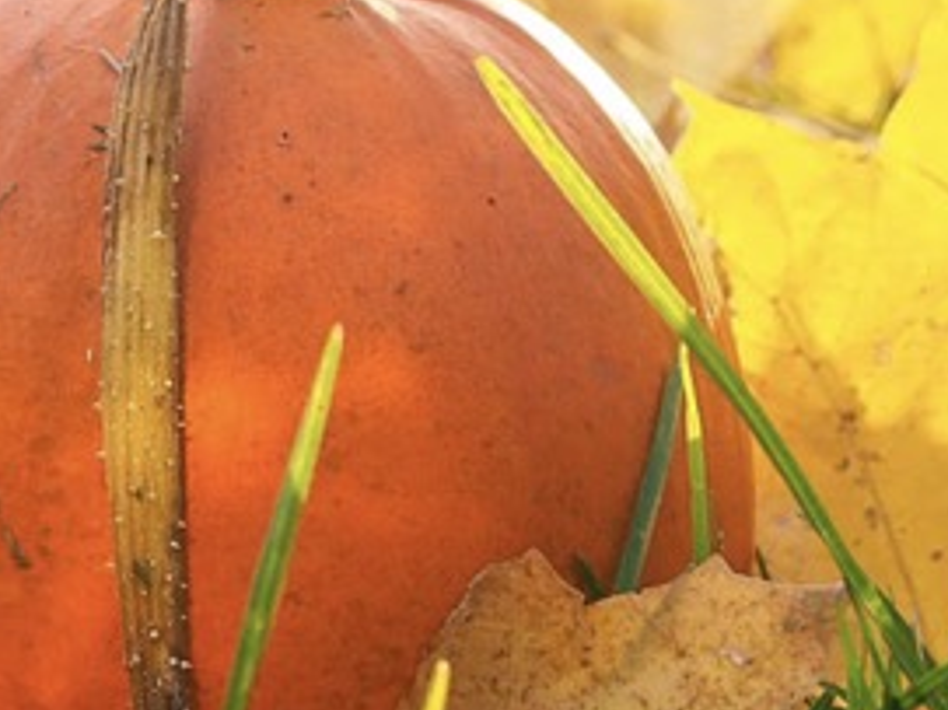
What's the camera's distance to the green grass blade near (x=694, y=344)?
Measured from the camera, the green grass blade near (x=694, y=344) is 60.2 cm away.
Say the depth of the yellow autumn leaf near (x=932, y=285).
The range from the camera to the yellow autumn leaf near (x=932, y=285) is 68.5 cm.
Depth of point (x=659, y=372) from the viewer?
The depth of point (x=659, y=372) is 67.5 cm.
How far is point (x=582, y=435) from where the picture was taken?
In this image, the depth of point (x=582, y=435) is roughly 66.1 cm.
